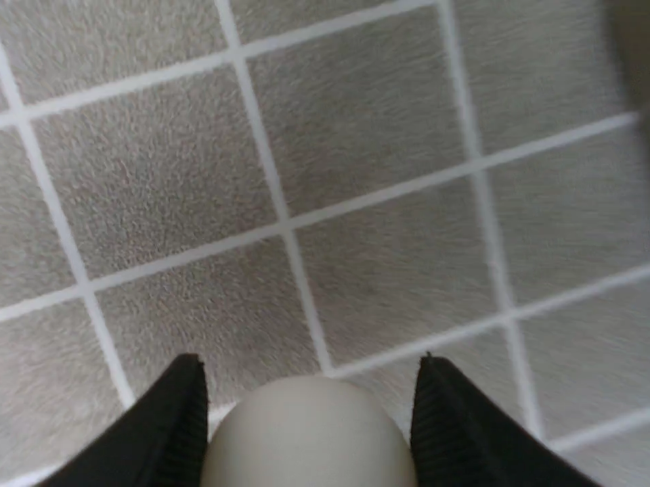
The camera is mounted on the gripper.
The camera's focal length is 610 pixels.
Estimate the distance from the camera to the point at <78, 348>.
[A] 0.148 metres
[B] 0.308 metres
A
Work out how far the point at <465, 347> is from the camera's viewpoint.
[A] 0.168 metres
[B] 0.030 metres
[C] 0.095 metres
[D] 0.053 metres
A
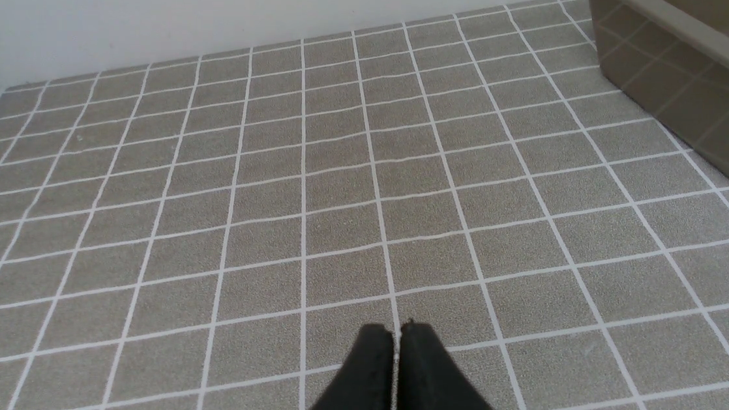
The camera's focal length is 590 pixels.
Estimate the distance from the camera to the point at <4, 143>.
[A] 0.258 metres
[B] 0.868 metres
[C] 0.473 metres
C
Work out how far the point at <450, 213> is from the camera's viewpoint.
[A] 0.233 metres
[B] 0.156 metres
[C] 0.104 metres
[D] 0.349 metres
D
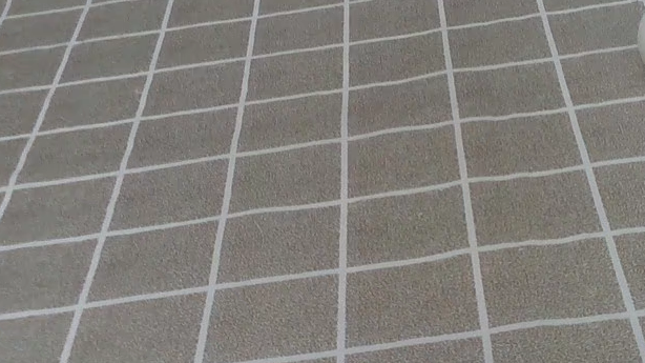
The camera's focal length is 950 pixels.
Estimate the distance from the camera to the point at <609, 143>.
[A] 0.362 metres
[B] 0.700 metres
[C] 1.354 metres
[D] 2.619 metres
A
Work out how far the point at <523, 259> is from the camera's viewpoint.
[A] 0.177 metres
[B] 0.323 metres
B
